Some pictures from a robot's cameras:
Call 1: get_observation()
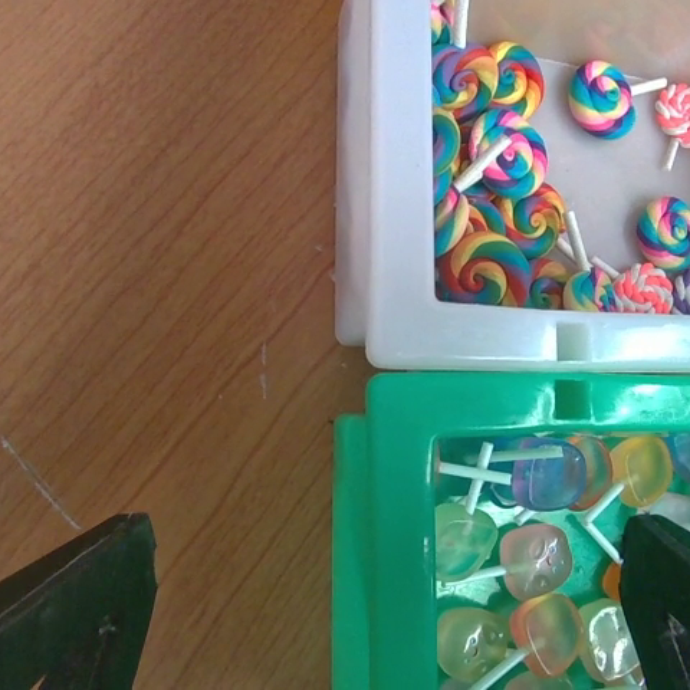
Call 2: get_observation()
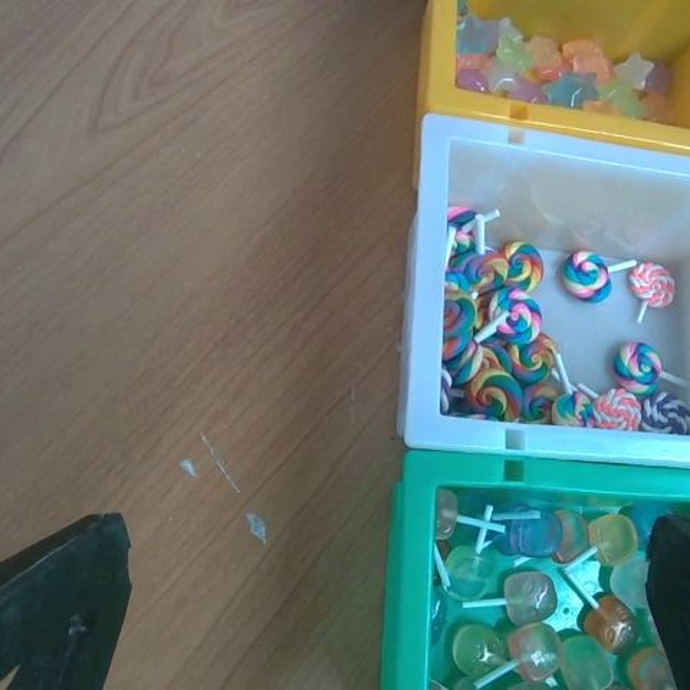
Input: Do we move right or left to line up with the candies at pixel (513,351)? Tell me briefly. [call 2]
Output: Right, that's it.
